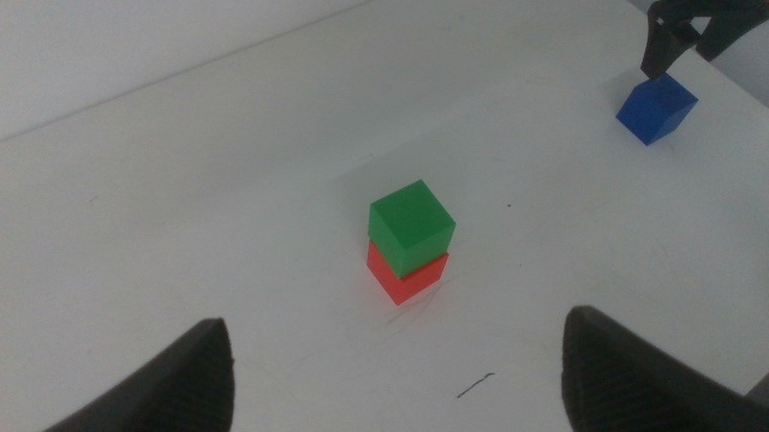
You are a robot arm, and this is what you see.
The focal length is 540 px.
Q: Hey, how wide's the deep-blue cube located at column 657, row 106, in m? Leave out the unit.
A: 0.062
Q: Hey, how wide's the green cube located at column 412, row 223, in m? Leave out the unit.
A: 0.064
